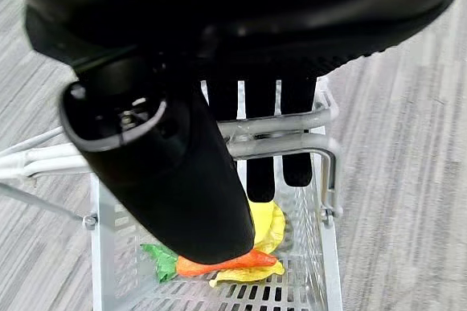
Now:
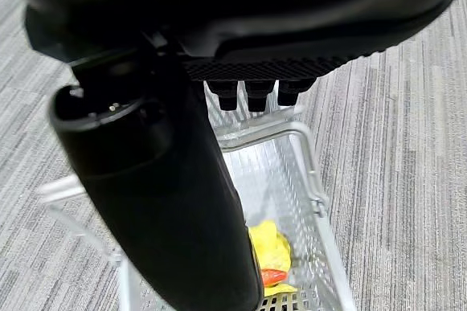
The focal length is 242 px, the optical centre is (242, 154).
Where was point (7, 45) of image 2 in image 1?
hidden
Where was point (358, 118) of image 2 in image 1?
[399, 120]
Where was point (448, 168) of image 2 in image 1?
out of view
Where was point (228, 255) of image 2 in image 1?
on the gripper
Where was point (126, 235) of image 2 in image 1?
on the gripper
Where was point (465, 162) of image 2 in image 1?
out of view
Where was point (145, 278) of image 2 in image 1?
on the gripper
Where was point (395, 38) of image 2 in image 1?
on the gripper
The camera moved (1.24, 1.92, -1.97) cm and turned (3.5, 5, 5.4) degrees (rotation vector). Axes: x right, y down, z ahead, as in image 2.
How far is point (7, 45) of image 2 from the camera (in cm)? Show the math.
Same point in image 1: hidden, so can't triangulate
Depth ≈ 100.1 cm
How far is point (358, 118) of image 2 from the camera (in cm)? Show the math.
Same point in image 1: (399, 120)
Lens distortion: small
With the camera's turn undone = (399, 120) rotated by (-3.5, -5, -5.4) degrees = (367, 123)
Parallax in x = 367 − 358 = 9 px, too small to triangulate
Depth ≈ 72.1 cm
